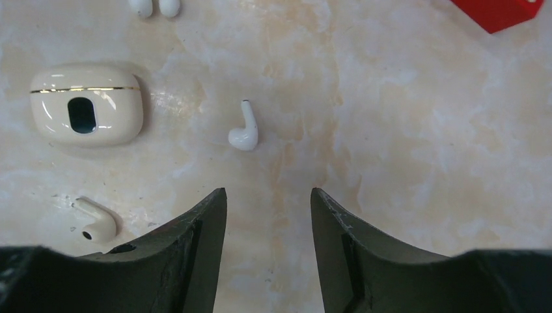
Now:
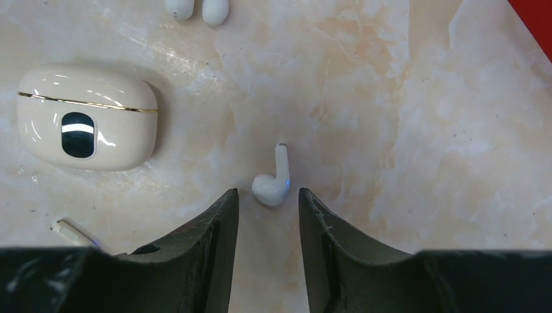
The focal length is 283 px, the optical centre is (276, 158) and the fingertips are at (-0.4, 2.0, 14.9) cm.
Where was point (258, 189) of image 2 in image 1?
[234, 140]
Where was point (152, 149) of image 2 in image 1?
[141, 124]
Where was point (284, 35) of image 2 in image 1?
[228, 15]
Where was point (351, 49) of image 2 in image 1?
[283, 16]
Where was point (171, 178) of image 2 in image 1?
[162, 148]
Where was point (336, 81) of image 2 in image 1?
[278, 43]
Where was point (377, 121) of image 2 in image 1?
[318, 69]
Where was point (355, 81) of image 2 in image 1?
[293, 41]
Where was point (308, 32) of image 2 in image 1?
[246, 9]
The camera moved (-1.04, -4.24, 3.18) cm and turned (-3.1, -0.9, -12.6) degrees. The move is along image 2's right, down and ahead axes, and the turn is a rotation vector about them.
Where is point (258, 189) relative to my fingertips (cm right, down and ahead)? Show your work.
Match in image 1: (234, 140)
Lens distortion: small
With the camera's turn undone = (234, 140) rotated by (3.1, 0.9, 12.6) degrees = (245, 116)
Shift in y = 116 − 189 = -73 px
Pixels from centre = 116 − 158 = -42 px
Depth = (focal length × move down − pixels from centre × move ahead) ÷ shift = (283 × (-4.24) − (-42) × 3.18) ÷ (-73) = (-1199.92 − (-133.56)) ÷ (-73) = -1066.36 ÷ (-73) = 14.6 cm
Right of the camera = (x − centre x) × depth ÷ focal length = (258 − 276) × 14.6 ÷ 283 = -0.9 cm
Down from the camera = (y − centre y) × depth ÷ focal length = (189 − 158) × 14.6 ÷ 283 = 1.6 cm
From the fingertips = (right, down, depth) − fingertips = (-0.9, 1.6, 14.6) − (-0.4, 2.0, 14.9) = (-0.5, -0.4, -0.3) cm
Is that point where the fingertips would close? yes
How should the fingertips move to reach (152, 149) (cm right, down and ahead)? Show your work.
Match in image 1: (141, 124)
Lens distortion: small
With the camera's turn undone = (141, 124) rotated by (3.1, 0.9, 12.6) degrees = (157, 80)
Shift in y = 80 − 149 = -69 px
Pixels from centre = 80 − 158 = -78 px
Depth = (focal length × move down − pixels from centre × move ahead) ÷ shift = (283 × (-4.24) − (-78) × 3.18) ÷ (-69) = (-1199.92 − (-248.04)) ÷ (-69) = -951.88 ÷ (-69) = 13.8 cm
Right of the camera = (x − centre x) × depth ÷ focal length = (152 − 276) × 13.8 ÷ 283 = -6.0 cm
Down from the camera = (y − centre y) × depth ÷ focal length = (149 − 158) × 13.8 ÷ 283 = -0.4 cm
From the fingertips = (right, down, depth) − fingertips = (-6.0, -0.4, 13.8) − (-0.4, 2.0, 14.9) = (-5.6, -2.4, -1.1) cm
Is that point where the fingertips would close? no
